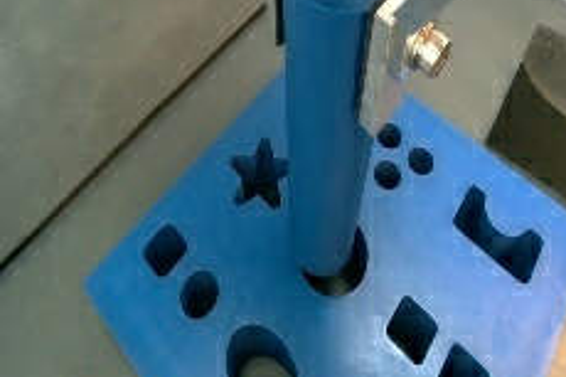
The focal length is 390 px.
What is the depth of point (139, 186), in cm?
31.9
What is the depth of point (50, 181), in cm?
29.8
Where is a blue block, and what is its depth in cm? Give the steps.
Location: (446, 338)
Opposite edges: (121, 244), (562, 319)
Apparent size = sqrt((562 - 121)^2 + (319 - 244)^2) = 447 px
Real size: about 26.6 cm
Distance from the camera = focal length * real size / apparent size = 390 * 26.6 / 447 = 23.2 cm
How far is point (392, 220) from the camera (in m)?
0.249
